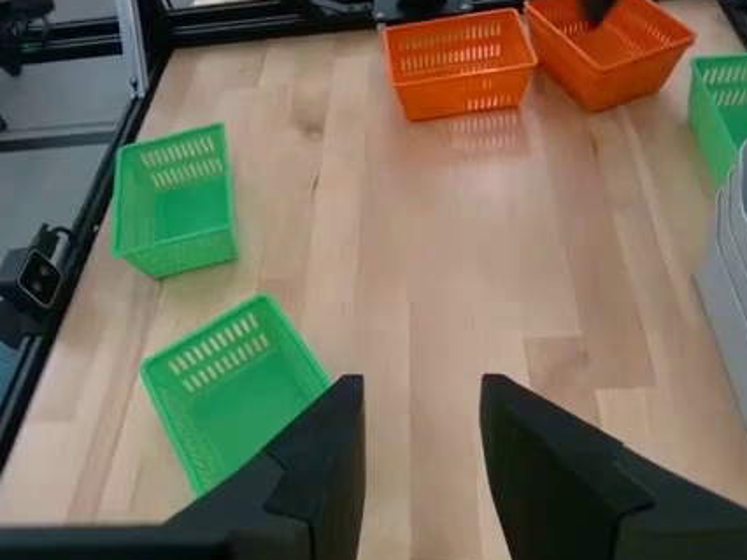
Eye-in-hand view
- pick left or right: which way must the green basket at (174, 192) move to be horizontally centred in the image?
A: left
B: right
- B
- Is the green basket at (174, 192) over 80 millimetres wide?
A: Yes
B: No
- A
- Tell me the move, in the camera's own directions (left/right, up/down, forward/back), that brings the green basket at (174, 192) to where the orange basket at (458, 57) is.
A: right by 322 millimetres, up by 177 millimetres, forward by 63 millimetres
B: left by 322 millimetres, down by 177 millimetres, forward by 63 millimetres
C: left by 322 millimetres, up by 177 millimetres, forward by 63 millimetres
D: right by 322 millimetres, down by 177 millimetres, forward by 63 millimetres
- A
